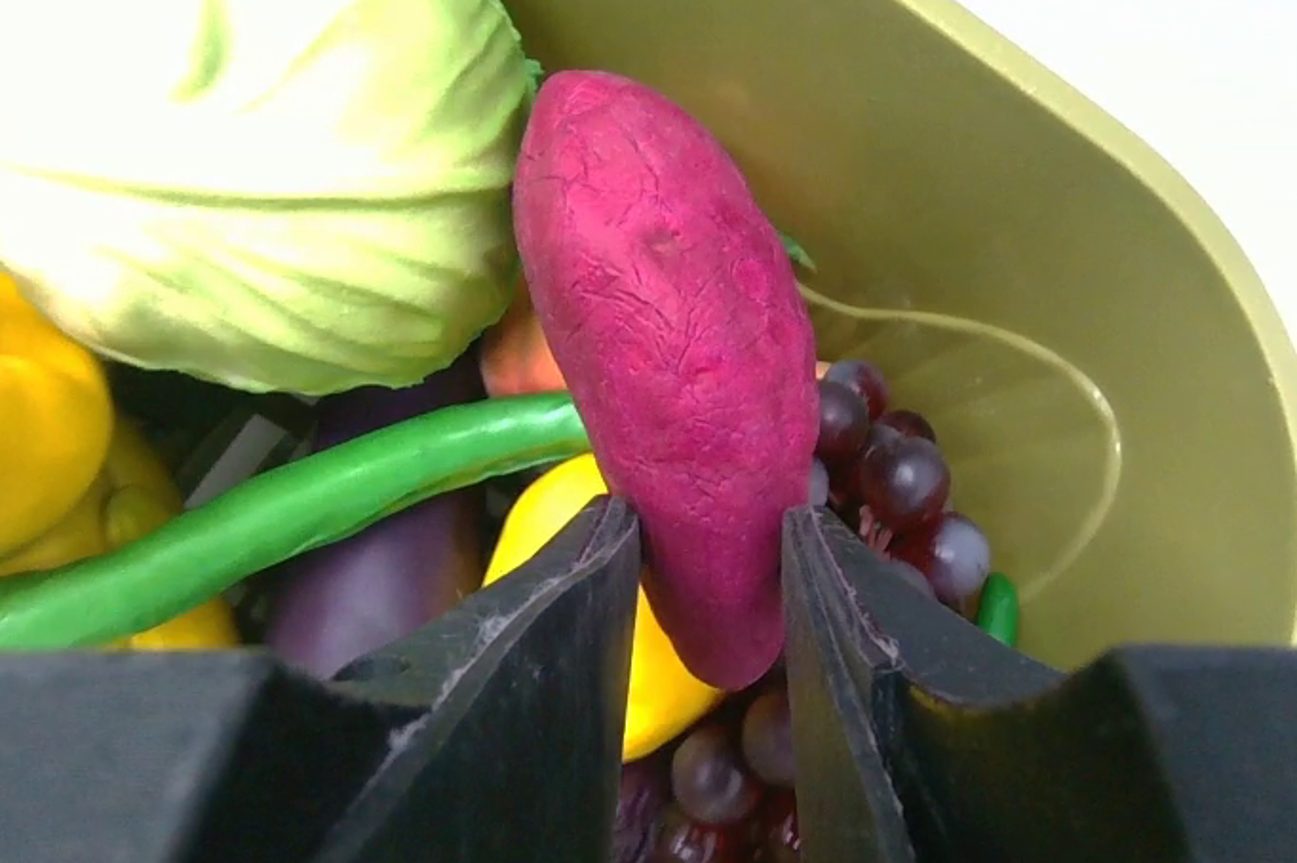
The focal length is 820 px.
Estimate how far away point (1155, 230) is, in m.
0.152
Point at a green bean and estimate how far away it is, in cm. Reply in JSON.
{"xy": [99, 599], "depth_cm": 13.5}
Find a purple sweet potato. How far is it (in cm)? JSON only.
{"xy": [666, 297], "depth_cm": 11.3}
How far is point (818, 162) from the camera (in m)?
0.187
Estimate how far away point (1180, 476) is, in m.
0.167
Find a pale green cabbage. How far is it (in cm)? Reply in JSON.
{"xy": [234, 126], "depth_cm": 12.3}
